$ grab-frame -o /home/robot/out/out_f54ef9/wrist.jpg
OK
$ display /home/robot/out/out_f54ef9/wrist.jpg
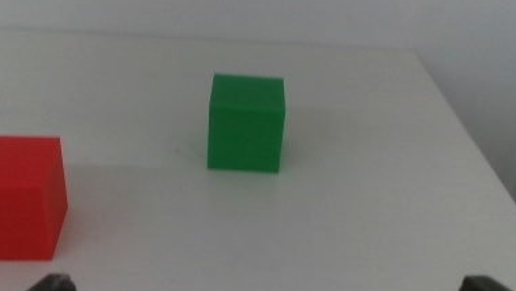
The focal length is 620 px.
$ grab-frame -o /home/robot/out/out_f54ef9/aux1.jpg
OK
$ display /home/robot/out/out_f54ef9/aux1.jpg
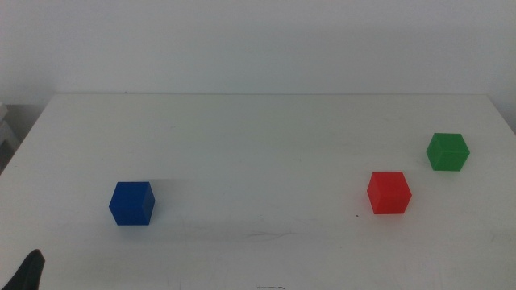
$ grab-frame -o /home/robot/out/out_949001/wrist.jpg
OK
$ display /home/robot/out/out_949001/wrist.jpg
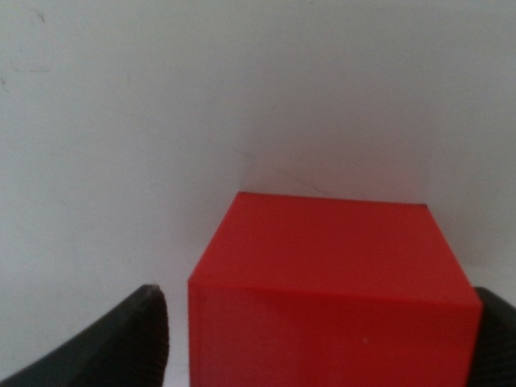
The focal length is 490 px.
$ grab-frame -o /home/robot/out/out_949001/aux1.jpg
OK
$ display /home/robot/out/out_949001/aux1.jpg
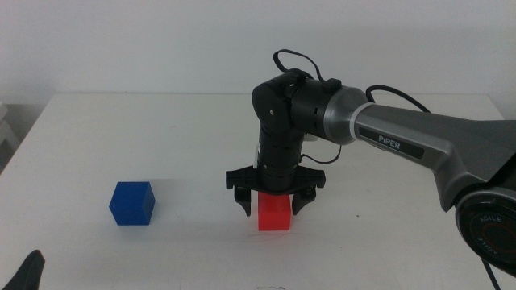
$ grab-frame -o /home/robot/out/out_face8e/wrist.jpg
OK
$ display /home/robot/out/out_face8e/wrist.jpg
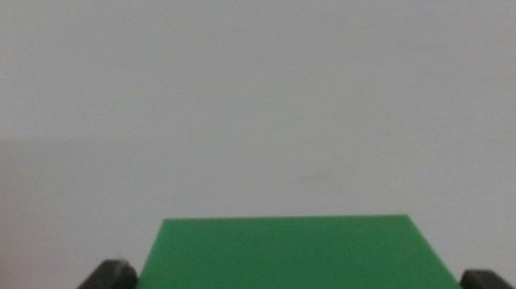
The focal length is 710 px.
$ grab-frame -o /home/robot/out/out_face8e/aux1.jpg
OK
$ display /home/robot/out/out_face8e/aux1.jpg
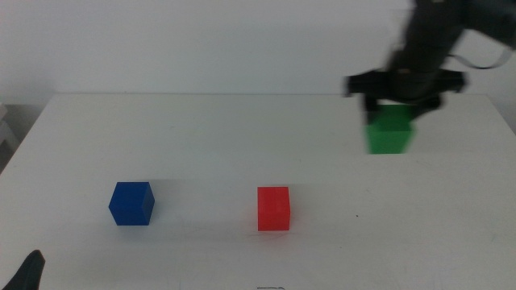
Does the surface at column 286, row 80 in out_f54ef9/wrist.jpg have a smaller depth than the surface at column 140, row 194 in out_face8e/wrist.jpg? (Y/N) N.
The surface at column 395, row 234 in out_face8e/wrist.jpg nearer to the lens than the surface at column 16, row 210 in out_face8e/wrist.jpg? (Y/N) Y.
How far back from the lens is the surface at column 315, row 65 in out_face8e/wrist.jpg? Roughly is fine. 291 millimeters.
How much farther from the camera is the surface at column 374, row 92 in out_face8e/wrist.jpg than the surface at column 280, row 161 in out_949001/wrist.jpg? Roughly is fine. 161 millimeters.
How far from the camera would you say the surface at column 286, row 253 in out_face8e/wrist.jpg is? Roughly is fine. 148 millimeters.
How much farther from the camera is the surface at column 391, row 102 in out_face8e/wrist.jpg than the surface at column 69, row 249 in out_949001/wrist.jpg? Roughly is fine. 143 millimeters.
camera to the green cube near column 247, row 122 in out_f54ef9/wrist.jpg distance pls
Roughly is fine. 416 millimeters.
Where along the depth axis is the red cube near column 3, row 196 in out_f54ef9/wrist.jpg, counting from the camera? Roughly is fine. 316 millimeters.
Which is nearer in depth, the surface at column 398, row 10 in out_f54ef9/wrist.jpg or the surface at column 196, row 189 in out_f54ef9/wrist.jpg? The surface at column 196, row 189 in out_f54ef9/wrist.jpg.
